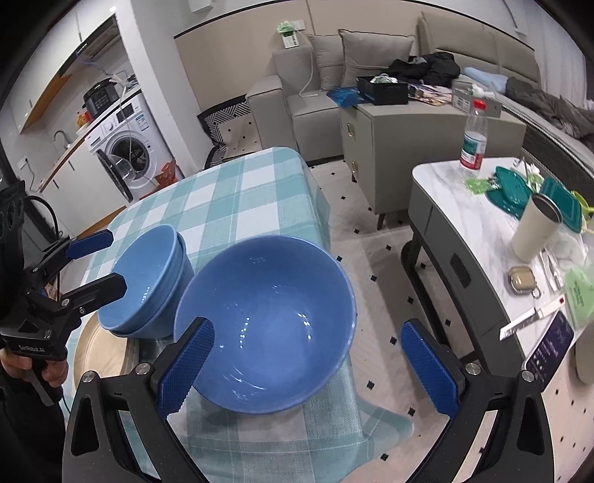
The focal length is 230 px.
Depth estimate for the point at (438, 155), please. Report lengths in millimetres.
593 mm
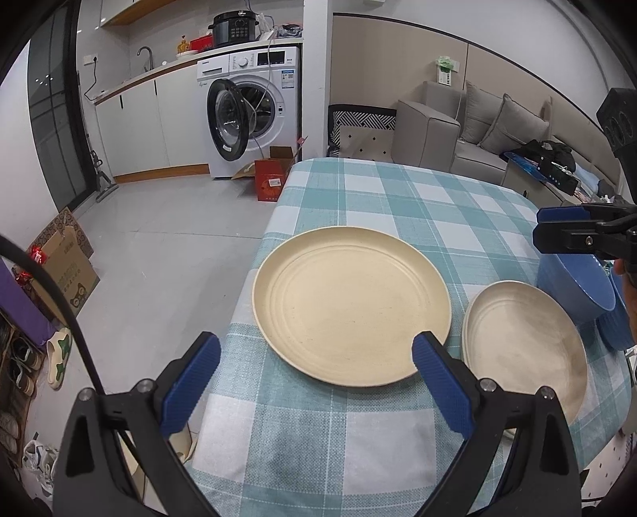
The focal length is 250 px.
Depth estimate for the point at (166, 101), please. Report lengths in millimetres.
1163 mm
